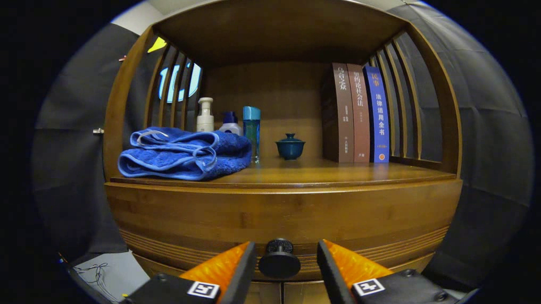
**Please tell me the depth of pixel [386, 197] as seen from the camera. Roughly is fine.**
about 0.15 meters

**Looking at this photo, would you say pixel [199, 91] is nearer to the camera than pixel [397, 110]? (yes/no)**
no

**Could you tell me how far apart pixel [386, 197] and pixel [397, 110] really are? Roughly is fine.**
about 0.31 meters

**how far away is pixel [312, 264] from pixel [185, 195]
Roughly is fine.**
about 0.16 meters

**What's the z-distance of pixel [389, 109] from the camera? Roughly is fine.**
about 0.34 meters

**I wonder if pixel [201, 127] is further away from the camera than pixel [185, 195]. (yes/no)**
yes

**Camera distance of pixel [312, 264]? Roughly is fine.**
about 0.14 meters

